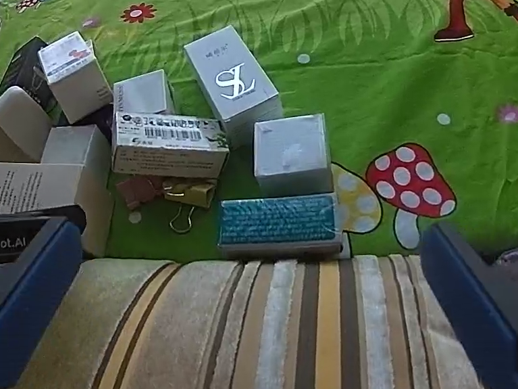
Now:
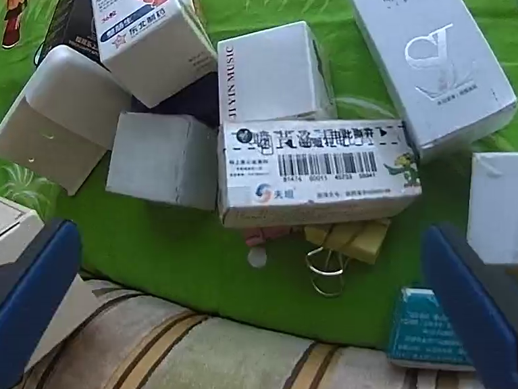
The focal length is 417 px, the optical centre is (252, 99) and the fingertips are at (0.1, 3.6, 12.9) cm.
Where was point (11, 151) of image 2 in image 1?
out of view
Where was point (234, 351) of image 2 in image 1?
[111, 270]
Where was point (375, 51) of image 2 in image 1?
[205, 90]
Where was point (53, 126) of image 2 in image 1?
[2, 141]
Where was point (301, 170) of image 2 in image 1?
[157, 134]
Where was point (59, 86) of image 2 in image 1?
[13, 109]
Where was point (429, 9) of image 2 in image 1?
[231, 58]
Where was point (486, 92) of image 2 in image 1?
[260, 91]
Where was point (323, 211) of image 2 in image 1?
[170, 158]
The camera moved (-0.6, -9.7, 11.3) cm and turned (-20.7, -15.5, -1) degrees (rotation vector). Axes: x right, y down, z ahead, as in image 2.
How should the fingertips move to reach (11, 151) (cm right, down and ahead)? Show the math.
In image 1: out of view, so can't triangulate
Depth ≈ 20.5 cm
Right of the camera ≈ -13.6 cm
Down from the camera ≈ 3.0 cm
From the fingertips = (right, down, depth) - fingertips = (-13.6, 3.0, 20.5) - (0.1, 3.6, 12.9) = (-13.7, -0.6, 7.6) cm
Between the fingers? no
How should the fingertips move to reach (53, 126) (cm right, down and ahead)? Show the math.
In image 1: (2, 141)
Lens distortion: large, but it mostly cancels out here
Without the rotation = (2, 141) rotated by (20.7, 15.5, 1) degrees = (133, -12)
Disparity in y = -12 - 126 = -138 px
Pixels from centre = -12 - 99 = -111 px
Depth = (focal length * move down - pixels from centre * move ahead) / disparity = (417 * (-9.7) - (-111) * 11.3) / (-138) = (-4044.9 - (-1254.3)) / (-138) = -2790.6 / (-138) = 20.2 cm
Right of the camera ≈ -10.6 cm
Down from the camera ≈ 1.5 cm
From the fingertips = (right, down, depth) - fingertips = (-10.6, 1.5, 20.2) - (0.1, 3.6, 12.9) = (-10.7, -2.1, 7.3) cm
Between the fingers? no
